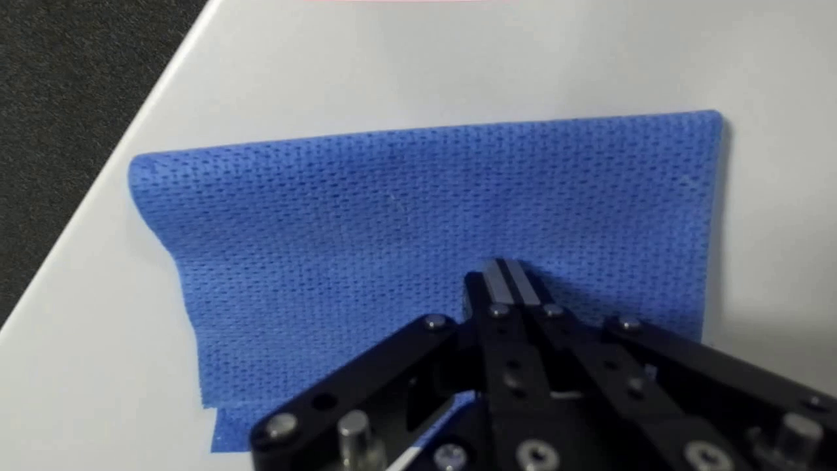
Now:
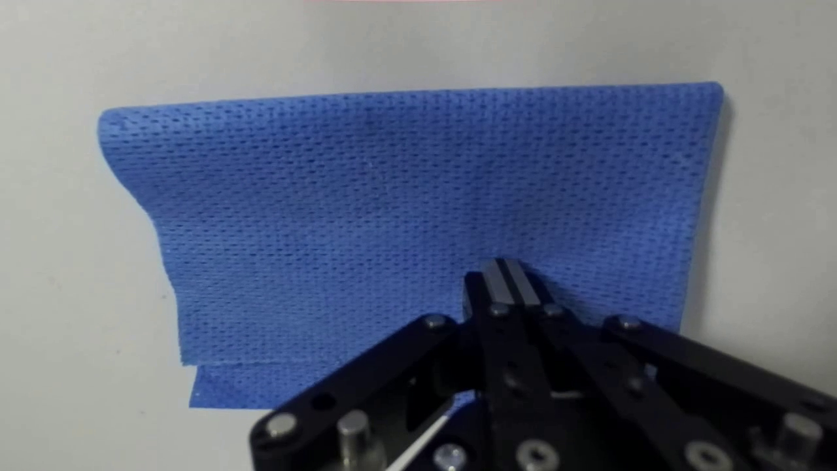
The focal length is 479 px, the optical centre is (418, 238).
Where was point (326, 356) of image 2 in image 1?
out of view
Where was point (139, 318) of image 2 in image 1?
hidden
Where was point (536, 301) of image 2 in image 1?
on the gripper
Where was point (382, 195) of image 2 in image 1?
moved
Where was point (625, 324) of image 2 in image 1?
on the gripper
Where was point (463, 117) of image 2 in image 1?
moved
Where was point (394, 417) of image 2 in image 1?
on the gripper
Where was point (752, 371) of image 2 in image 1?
on the gripper
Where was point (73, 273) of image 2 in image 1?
hidden
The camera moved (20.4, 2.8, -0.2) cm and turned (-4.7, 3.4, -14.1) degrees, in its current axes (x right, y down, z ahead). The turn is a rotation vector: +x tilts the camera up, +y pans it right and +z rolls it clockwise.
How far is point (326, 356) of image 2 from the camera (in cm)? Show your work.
In image 1: out of view, so can't triangulate
Depth: about 19.4 cm
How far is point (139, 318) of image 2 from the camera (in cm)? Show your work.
In image 1: hidden, so can't triangulate
Depth: about 21.2 cm
